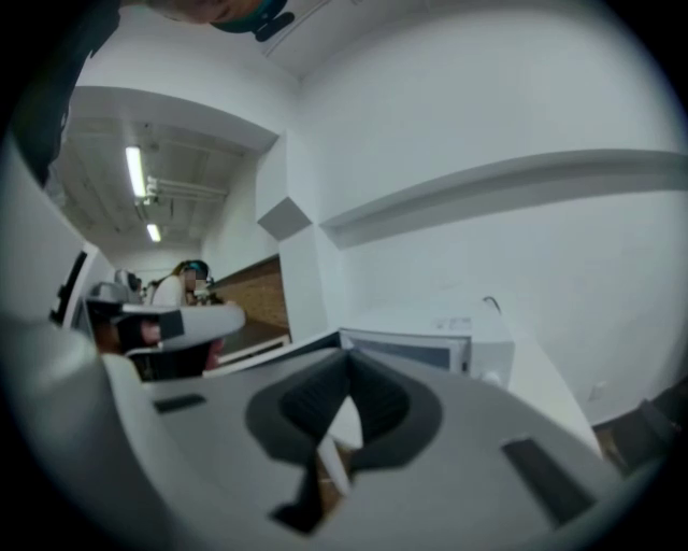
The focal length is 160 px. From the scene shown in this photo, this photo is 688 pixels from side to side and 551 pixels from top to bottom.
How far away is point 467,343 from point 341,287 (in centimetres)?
77.4

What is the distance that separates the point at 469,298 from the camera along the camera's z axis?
23.76 inches

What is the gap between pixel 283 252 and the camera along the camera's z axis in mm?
1089

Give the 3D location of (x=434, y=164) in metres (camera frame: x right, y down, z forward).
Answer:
(0.342, -0.417, 0.511)

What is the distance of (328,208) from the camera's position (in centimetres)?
84.5

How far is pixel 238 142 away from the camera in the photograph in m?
0.821

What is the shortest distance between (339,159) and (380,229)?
0.450 metres

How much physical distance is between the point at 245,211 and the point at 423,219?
1.923 metres

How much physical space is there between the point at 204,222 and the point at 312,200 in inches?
183.75

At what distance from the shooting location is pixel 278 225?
97.9 cm

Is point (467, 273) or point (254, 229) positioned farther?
point (254, 229)

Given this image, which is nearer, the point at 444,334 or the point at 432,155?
the point at 444,334

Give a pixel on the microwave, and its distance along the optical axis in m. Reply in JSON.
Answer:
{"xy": [473, 347], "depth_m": 0.229}

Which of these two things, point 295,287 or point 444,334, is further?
point 295,287

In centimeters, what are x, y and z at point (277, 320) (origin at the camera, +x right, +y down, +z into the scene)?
(-71.8, 50.4, 159.4)

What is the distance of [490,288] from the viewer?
1.790ft

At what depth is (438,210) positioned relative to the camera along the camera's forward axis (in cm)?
66.1

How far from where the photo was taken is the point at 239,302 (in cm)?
237.0
